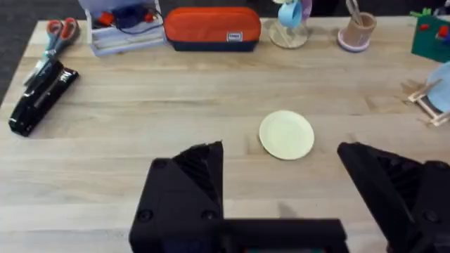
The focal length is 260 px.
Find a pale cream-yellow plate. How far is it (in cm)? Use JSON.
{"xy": [287, 135], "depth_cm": 54.3}
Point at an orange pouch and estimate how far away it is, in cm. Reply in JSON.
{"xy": [210, 28], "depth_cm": 60.5}
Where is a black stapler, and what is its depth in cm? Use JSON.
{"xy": [39, 98], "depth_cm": 55.0}
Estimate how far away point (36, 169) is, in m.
0.514
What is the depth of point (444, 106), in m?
0.550
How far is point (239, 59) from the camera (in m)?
0.643
